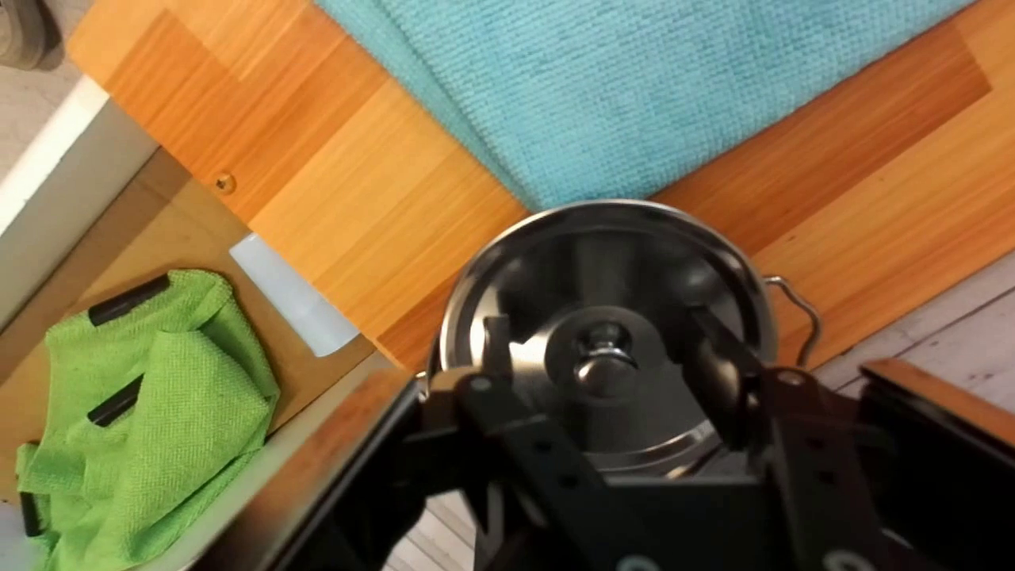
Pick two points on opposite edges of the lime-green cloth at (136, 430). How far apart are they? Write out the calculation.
True size ≈ 13.1 cm
Opposite edges: (83, 313), (182, 531)
Apparent size = √((182 − 83)² + (531 − 313)²) = 239 px
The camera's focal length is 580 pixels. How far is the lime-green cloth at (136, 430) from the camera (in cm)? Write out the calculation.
Distance from the camera = focal length × true size ÷ apparent size = 580 × 13.1 ÷ 239 = 31.8 cm
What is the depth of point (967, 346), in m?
0.202
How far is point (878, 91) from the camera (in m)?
0.174
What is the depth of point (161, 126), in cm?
19.0
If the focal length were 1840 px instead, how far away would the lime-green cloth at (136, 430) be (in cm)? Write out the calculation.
Distance from the camera = focal length × true size ÷ apparent size = 1840 × 13.1 ÷ 239 = 100.9 cm
